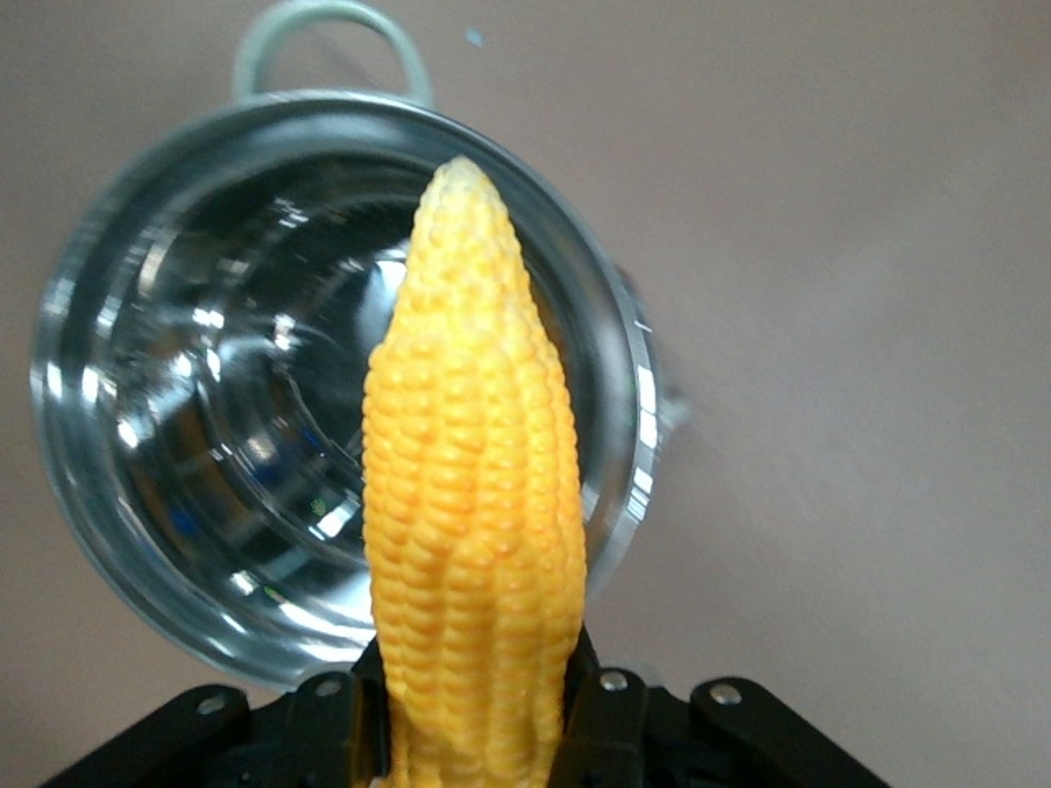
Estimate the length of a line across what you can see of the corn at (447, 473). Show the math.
Real span ≈ 4.0 cm
Opposite edges: (365, 475), (577, 471)
Apparent span = √((577 − 365)² + (475 − 471)²) = 212 px
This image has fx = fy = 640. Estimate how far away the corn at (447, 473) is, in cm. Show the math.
Depth = focal length × real span / apparent span = 640 × 4.0 / 212 = 12.1 cm
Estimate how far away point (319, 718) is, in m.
0.105
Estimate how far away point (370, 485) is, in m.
0.119
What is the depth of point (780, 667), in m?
0.398
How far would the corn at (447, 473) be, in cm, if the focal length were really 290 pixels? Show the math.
Depth = focal length × real span / apparent span = 290 × 4.0 / 212 = 5.5 cm
